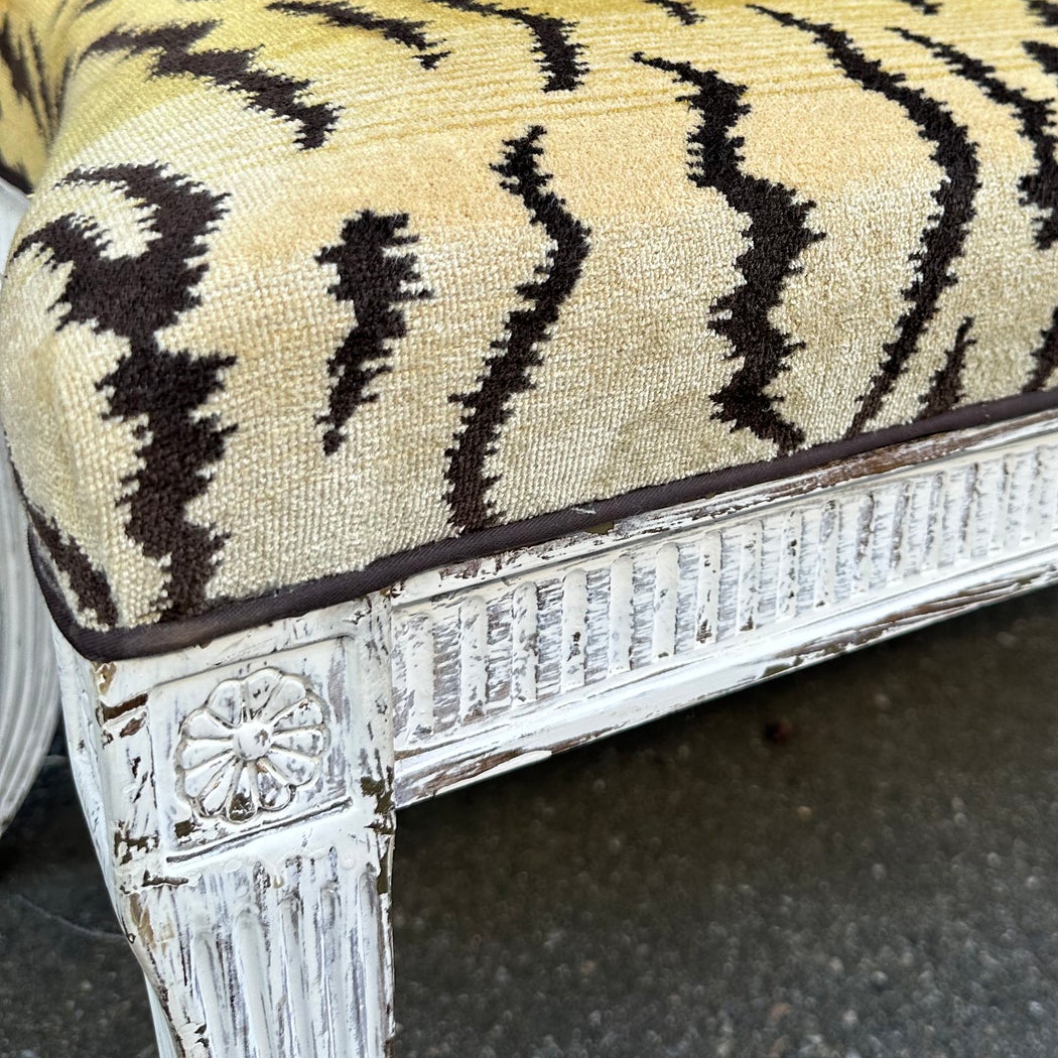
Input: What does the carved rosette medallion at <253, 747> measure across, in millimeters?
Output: 45 mm.
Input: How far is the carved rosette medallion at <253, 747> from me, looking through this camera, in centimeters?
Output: 45.7 cm.
